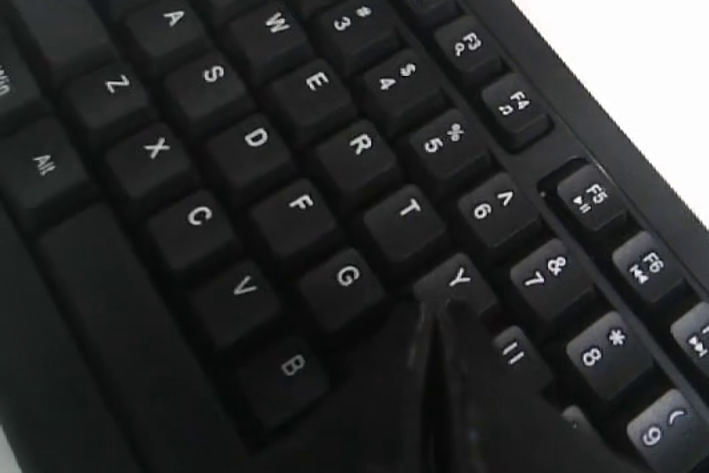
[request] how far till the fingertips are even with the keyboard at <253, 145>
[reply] The keyboard at <253, 145> is 4.0 cm ahead.
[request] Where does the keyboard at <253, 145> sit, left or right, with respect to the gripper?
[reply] From what I can see, left.
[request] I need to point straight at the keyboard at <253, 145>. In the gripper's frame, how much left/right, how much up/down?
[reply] It's 3.9 cm left and 3.4 cm up in the gripper's frame.
